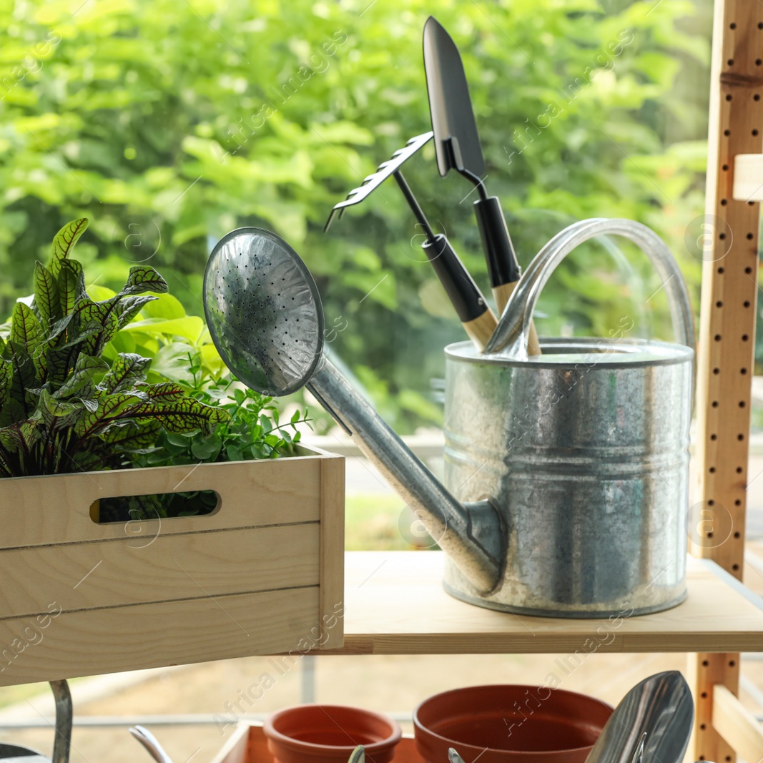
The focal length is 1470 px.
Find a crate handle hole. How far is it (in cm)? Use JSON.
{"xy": [155, 507], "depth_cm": 109.4}
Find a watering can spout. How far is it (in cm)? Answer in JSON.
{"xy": [297, 358], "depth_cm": 107.0}
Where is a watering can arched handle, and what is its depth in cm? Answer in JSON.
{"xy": [555, 254], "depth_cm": 117.3}
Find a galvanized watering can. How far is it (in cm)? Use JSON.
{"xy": [506, 429], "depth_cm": 120.7}
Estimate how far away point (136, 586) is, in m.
1.070
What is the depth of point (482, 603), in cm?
124.4
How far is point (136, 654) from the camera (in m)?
1.075
